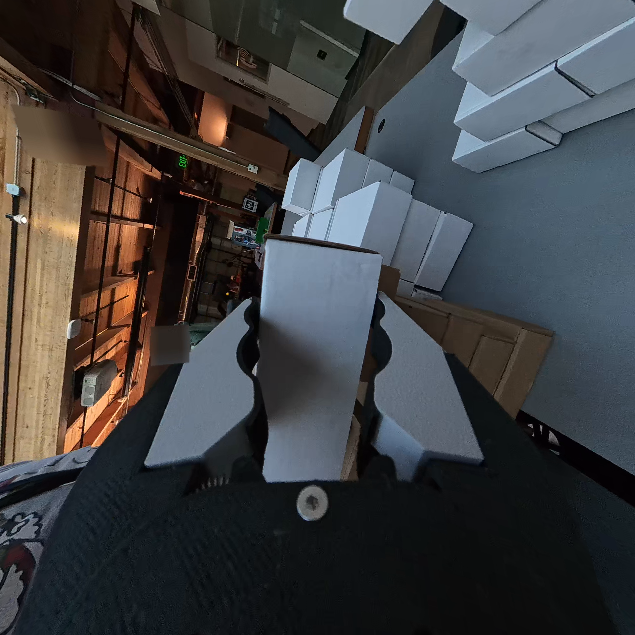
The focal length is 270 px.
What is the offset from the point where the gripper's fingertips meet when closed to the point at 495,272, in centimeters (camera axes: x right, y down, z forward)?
(22.7, -4.4, 18.5)

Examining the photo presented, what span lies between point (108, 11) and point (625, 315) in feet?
16.22

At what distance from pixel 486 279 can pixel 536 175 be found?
12.8cm

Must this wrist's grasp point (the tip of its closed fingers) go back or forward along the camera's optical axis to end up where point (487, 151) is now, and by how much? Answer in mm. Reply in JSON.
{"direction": "forward", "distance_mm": 182}

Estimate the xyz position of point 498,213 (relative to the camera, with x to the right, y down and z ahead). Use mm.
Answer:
(239, -138, 351)

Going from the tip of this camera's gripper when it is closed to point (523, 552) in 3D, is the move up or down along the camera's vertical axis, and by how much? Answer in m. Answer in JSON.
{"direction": "down", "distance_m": 0.055}

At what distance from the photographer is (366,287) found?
121 mm

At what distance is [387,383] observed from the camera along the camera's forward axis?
80mm

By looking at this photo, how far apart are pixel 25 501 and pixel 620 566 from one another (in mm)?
586

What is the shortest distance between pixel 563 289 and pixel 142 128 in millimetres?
4351

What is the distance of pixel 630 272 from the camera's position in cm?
22.3

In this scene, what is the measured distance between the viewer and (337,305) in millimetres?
123

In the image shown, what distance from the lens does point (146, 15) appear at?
12.372 ft

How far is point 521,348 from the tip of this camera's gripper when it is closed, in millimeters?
226

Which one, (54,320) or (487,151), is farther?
(54,320)

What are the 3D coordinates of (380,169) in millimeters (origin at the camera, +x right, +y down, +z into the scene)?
(122, -287, 517)

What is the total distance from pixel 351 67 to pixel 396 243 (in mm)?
5002

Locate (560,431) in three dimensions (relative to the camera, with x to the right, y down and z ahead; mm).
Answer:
(223, 105, 245)

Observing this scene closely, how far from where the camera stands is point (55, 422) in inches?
149.54

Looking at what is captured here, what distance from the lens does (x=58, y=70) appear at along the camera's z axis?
9.410ft

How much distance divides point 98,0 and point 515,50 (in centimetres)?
477.5

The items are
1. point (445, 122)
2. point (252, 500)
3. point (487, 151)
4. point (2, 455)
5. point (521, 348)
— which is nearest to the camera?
point (252, 500)

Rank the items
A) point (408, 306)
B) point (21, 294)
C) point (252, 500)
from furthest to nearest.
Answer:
point (21, 294), point (408, 306), point (252, 500)

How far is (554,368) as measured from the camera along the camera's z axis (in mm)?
260

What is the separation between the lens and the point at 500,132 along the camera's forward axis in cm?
29.6

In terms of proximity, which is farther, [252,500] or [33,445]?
[33,445]

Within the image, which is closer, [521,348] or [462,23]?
[521,348]
